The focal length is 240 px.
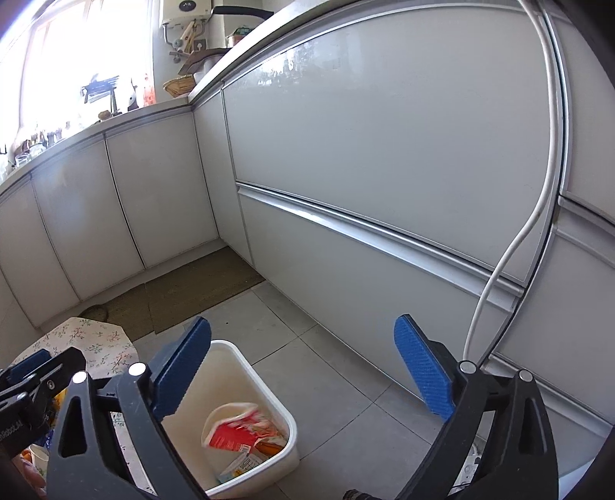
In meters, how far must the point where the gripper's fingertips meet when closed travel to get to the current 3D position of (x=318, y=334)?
0.56

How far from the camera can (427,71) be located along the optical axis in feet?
0.54

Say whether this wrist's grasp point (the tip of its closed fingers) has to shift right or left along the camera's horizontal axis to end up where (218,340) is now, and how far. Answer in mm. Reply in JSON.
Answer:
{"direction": "left", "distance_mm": 135}

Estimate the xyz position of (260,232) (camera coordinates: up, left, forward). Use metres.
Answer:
(0.062, 0.117, 0.662)

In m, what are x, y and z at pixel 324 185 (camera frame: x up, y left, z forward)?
(0.111, -0.036, 0.372)

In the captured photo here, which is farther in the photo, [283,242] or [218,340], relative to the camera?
[283,242]

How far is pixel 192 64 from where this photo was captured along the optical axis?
1.835ft

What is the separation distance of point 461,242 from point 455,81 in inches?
6.81

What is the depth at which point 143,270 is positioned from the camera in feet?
2.99

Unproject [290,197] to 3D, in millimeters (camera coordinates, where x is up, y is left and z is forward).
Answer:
(114, 25, 466)

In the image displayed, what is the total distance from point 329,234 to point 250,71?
40.3 cm

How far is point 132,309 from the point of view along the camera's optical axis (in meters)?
0.81

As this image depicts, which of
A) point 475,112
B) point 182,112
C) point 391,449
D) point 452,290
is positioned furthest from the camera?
point 182,112

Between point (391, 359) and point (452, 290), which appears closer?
point (452, 290)

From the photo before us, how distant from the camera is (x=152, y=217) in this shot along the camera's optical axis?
86.3 centimetres

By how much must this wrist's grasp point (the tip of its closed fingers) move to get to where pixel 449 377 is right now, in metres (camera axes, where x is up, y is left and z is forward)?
(-0.005, -0.048, -0.069)

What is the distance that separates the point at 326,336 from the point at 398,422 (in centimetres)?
32.2

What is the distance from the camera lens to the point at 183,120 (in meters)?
0.79

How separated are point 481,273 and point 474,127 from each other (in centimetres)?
15.3

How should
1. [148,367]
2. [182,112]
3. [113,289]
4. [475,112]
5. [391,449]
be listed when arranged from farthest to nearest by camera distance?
[113,289], [182,112], [391,449], [475,112], [148,367]

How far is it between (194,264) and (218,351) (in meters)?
0.81

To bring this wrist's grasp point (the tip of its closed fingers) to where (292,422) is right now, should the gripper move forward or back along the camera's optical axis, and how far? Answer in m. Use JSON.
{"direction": "forward", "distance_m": 0.097}

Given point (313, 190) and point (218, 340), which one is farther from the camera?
point (313, 190)

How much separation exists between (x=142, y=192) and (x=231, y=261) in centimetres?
51.3

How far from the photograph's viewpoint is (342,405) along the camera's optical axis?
0.46 meters

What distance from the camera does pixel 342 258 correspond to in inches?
15.92

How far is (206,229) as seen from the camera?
41.43 inches
